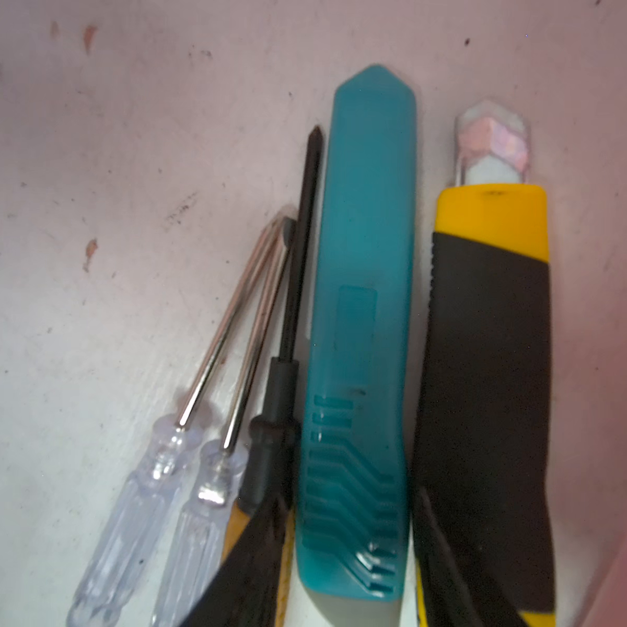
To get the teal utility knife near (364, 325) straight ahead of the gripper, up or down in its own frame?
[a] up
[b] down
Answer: a
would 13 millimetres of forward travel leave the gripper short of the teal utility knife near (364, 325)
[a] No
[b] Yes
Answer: b
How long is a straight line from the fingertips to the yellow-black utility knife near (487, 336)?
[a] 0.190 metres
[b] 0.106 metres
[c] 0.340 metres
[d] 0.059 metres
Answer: d
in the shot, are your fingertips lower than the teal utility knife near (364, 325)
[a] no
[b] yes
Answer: b
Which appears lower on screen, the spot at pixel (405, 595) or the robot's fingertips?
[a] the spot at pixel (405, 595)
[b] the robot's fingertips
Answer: a
